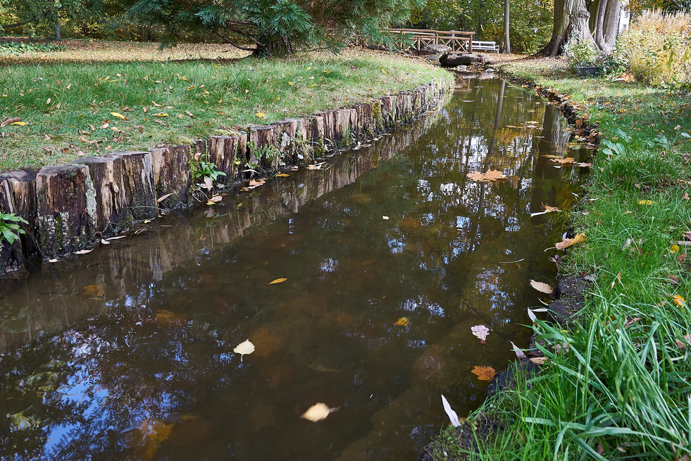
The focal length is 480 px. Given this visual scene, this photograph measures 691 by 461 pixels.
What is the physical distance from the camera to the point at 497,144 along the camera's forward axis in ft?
16.9

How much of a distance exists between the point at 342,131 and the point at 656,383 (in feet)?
13.0

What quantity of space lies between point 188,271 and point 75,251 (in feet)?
2.30

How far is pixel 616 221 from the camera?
2.42 m

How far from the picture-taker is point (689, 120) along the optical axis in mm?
4454

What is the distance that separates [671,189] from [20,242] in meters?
3.65

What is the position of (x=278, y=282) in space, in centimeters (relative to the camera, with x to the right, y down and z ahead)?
(-33, 25, 257)

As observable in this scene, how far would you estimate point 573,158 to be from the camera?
4445 millimetres

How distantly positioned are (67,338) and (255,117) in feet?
8.38

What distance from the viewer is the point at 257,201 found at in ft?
12.1

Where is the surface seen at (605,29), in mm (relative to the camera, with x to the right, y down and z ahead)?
(6850, -5296, 11534)

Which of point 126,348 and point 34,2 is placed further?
point 34,2

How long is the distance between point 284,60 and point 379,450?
22.6ft

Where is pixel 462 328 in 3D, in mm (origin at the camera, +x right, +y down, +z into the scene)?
(520, 419, 2129)

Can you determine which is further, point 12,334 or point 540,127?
point 540,127

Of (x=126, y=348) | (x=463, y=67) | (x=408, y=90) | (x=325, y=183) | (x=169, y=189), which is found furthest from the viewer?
(x=463, y=67)

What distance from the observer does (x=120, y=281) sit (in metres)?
2.65

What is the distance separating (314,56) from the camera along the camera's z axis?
888 centimetres

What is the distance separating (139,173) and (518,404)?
8.57 feet

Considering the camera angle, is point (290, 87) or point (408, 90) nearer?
point (290, 87)

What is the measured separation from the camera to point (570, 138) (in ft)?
17.4

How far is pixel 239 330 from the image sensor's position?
2.20 meters

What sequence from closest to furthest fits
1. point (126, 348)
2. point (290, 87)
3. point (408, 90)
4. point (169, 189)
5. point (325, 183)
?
point (126, 348) < point (169, 189) < point (325, 183) < point (290, 87) < point (408, 90)
